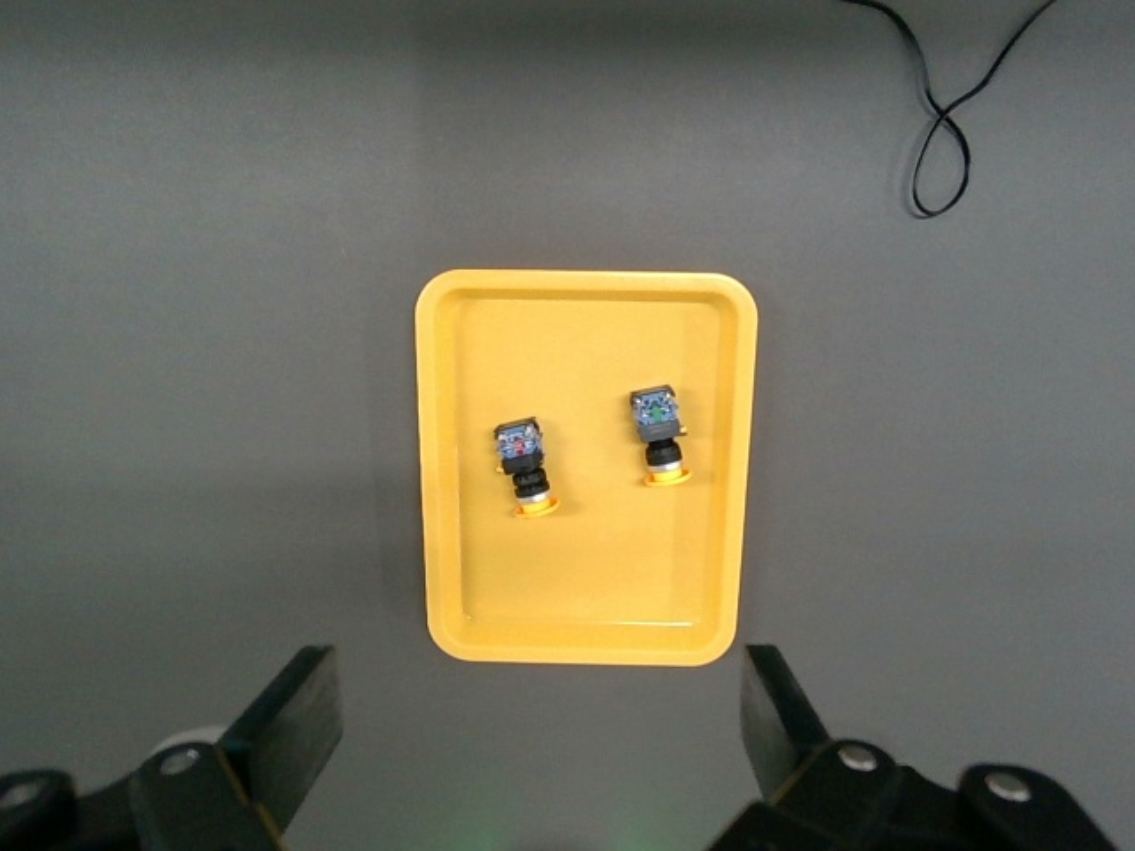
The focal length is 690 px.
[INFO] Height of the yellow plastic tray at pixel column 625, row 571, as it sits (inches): 1.1
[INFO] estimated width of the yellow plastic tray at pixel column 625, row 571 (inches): 10.3
